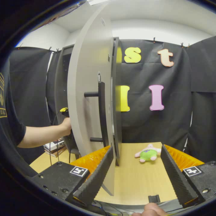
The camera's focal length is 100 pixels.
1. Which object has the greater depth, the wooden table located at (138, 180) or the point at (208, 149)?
The point at (208, 149)
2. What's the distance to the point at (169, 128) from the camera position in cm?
About 95.4 cm
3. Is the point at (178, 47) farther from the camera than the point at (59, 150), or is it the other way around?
The point at (178, 47)
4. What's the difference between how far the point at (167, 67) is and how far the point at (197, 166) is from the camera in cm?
About 86.7 cm
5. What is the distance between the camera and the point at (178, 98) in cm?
About 89.6 cm
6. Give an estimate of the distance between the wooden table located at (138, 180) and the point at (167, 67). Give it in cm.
About 129.6 cm
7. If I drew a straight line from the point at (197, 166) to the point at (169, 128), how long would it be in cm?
About 113.3 cm
